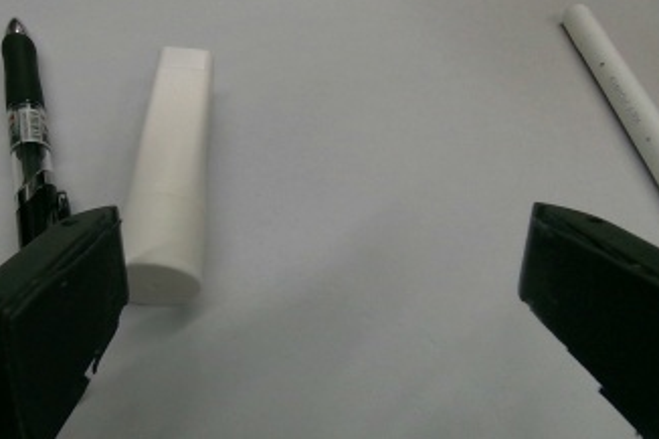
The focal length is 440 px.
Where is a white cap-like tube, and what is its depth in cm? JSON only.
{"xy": [170, 174], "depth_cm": 12.5}
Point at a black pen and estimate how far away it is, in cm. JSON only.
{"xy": [23, 114], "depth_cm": 14.4}
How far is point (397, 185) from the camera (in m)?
0.160
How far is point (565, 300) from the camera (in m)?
0.078
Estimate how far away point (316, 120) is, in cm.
17.4
